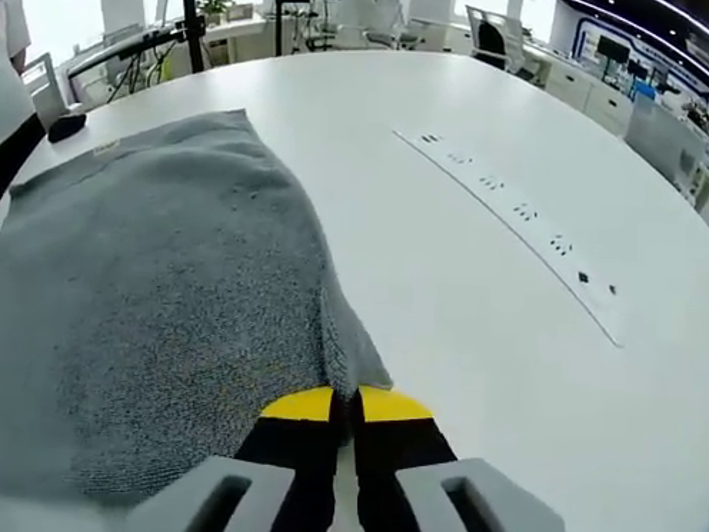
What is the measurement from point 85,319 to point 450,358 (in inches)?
8.04

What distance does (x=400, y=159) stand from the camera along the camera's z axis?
0.828 feet

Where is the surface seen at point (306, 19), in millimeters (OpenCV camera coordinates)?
(-309, -1727, 1575)

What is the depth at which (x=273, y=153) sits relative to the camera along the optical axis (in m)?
0.237

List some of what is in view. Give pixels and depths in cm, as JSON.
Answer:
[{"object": "desk", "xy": [495, 392], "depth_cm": 12.7}, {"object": "long white power strip", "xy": [518, 218], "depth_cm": 21.3}, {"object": "towel", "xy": [137, 306], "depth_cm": 13.2}]

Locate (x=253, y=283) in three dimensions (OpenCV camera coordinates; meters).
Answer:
(-0.052, 0.009, 0.150)

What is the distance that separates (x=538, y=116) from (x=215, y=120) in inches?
19.86

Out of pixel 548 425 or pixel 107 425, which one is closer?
pixel 107 425

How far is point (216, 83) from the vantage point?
40.6 centimetres

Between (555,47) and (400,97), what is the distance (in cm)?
650.1

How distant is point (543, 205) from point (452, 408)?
0.667 ft

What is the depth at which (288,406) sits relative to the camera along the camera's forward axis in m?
0.092

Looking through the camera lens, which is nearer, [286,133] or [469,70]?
[286,133]

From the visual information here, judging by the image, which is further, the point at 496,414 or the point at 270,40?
the point at 270,40

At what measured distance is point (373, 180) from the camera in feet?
0.747

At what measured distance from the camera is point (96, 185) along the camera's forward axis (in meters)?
0.202

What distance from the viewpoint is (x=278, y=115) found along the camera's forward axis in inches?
12.02

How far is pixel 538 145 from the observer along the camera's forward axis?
0.319 m
